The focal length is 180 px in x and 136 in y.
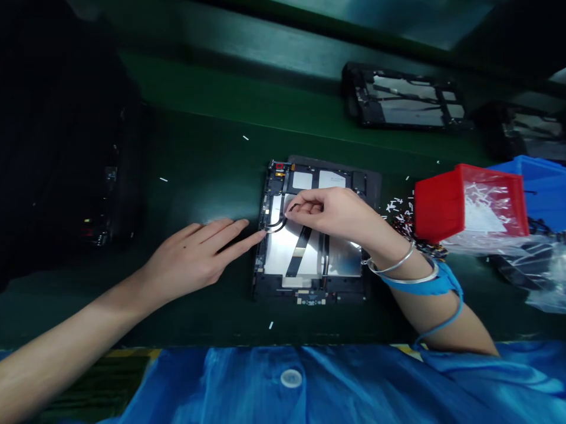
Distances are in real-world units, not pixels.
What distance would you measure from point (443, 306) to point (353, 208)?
168 mm

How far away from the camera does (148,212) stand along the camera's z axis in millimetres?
215

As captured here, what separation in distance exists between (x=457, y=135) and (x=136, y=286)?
1.909 ft

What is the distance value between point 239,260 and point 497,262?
43.0 centimetres

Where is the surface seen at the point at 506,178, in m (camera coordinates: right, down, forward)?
(0.315, -0.063, 0.282)

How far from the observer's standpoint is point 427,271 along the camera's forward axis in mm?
184

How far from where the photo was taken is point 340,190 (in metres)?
0.191

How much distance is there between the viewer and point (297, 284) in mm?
227

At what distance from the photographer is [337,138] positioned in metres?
0.296

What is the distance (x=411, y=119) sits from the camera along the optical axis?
33.4 centimetres

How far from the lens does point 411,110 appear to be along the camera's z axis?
342 millimetres

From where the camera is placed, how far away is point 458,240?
0.838 feet

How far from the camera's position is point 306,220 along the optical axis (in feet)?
0.645

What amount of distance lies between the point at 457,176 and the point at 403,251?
179 millimetres

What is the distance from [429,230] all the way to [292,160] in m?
0.240

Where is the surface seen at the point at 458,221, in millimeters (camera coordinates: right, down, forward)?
(217, 15, 244)

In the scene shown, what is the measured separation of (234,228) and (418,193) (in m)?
0.300

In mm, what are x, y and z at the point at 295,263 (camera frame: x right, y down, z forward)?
(15, 87, 234)
